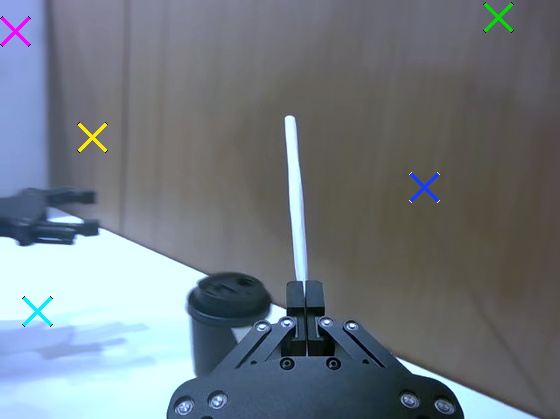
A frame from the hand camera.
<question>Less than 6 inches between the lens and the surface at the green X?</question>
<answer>No</answer>
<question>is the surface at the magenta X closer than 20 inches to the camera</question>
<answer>No</answer>
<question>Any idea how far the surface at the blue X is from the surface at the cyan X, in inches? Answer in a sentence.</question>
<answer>My estimate is 21.1 inches.</answer>
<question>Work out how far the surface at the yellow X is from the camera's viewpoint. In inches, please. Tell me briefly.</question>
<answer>About 32.1 inches.</answer>
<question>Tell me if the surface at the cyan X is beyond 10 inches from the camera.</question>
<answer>Yes</answer>
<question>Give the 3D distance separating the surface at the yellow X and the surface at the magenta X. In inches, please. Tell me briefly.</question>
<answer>About 13.4 inches.</answer>
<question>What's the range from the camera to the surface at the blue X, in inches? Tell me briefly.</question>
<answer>Close to 16.0 inches.</answer>
